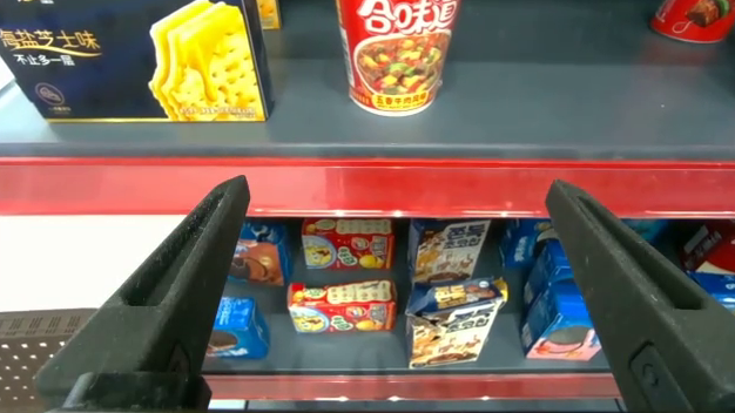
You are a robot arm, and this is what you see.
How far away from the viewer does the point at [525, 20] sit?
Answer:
The camera sees the point at [525, 20] at a depth of 0.410 meters.
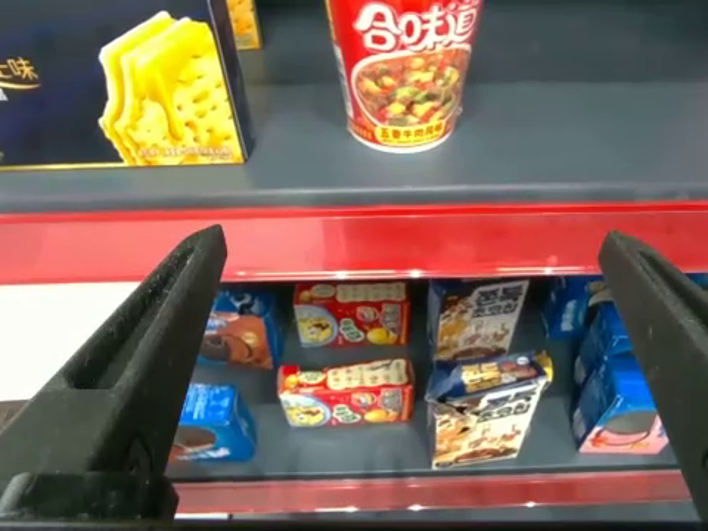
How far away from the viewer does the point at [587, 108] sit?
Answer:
The camera sees the point at [587, 108] at a depth of 0.315 meters.
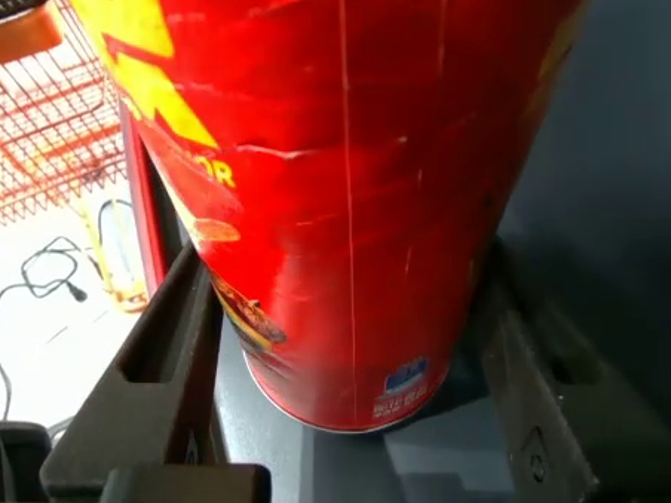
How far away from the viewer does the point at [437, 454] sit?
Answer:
The camera sees the point at [437, 454] at a depth of 0.151 meters.
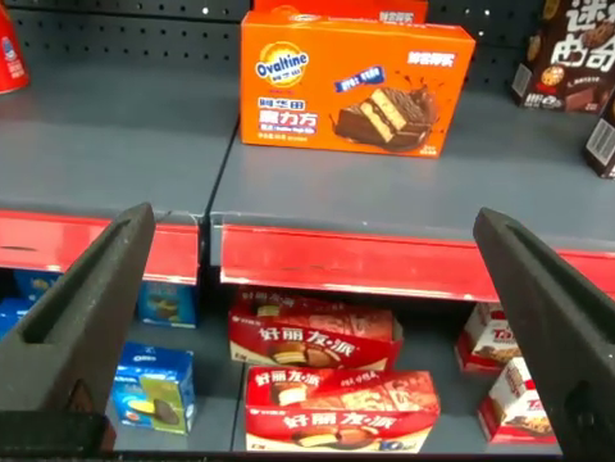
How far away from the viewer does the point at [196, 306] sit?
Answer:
The camera sees the point at [196, 306] at a depth of 0.651 meters.
